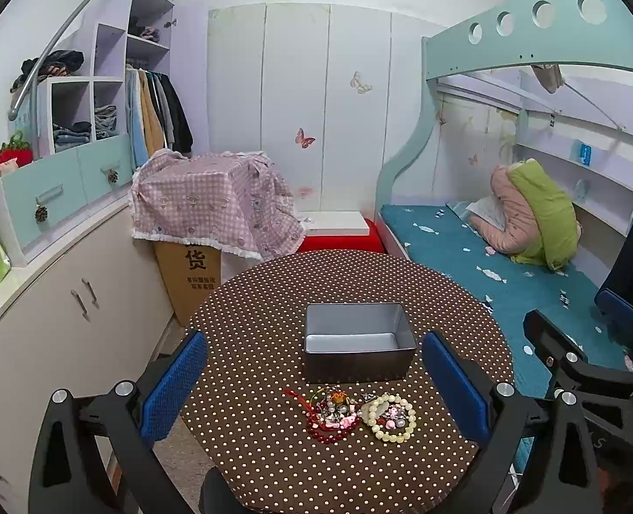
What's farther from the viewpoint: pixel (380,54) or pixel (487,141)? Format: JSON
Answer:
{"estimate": "pixel (487,141)"}
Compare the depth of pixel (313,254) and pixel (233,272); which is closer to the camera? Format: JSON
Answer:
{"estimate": "pixel (313,254)"}
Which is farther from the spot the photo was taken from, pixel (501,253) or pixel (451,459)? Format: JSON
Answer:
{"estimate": "pixel (501,253)"}
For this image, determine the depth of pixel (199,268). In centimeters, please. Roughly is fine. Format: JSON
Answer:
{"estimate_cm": 117}
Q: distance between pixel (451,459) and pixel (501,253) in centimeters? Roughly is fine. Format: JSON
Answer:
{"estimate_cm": 136}
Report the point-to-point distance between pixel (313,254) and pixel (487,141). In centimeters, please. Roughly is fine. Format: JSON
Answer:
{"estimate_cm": 178}
